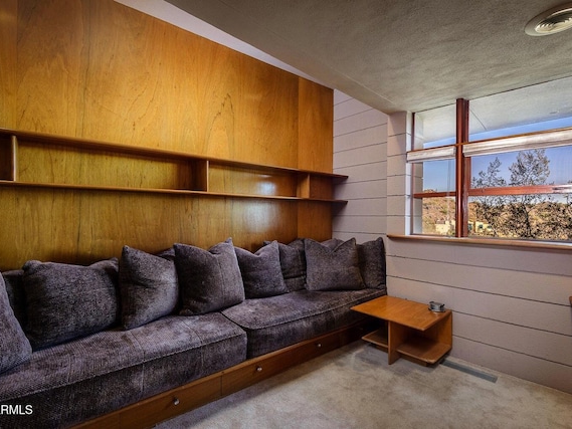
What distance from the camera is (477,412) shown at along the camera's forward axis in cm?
174

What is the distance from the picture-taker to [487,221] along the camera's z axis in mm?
2488

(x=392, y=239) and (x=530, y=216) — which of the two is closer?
(x=530, y=216)

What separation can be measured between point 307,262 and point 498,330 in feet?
5.36

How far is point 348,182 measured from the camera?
355cm

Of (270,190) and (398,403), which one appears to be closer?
(398,403)

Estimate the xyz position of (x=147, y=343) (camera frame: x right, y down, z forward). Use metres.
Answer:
(-0.80, 0.74, 1.64)

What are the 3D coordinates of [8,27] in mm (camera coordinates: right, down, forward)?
(-1782, -1200, 1818)

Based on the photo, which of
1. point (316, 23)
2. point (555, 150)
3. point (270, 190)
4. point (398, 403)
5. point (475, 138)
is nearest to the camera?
point (316, 23)

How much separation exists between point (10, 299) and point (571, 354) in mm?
3568

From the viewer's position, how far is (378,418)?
5.53ft

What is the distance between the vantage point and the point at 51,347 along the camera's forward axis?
160 cm

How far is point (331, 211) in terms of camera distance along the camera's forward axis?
375 cm

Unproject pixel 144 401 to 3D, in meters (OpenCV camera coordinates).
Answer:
(-0.76, 1.00, 1.52)

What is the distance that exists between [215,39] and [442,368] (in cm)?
352

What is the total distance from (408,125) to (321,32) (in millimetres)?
1582

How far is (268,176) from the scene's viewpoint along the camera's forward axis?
126 inches

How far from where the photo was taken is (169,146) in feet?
8.16

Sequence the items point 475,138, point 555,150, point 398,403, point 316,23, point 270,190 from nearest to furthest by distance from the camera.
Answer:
point 316,23 → point 398,403 → point 555,150 → point 475,138 → point 270,190

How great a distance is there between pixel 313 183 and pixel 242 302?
1752mm

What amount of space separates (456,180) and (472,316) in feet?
3.80

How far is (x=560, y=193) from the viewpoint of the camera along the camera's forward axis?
2.14 metres

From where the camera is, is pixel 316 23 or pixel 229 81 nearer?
pixel 316 23
